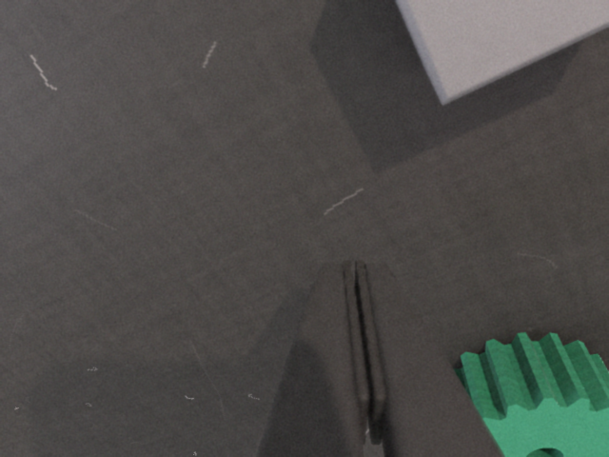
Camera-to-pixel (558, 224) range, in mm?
126
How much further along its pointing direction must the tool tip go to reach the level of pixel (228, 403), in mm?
19
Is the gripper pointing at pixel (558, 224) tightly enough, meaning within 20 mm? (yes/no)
No
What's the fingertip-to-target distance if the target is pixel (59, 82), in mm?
75
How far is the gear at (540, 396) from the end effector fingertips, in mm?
56
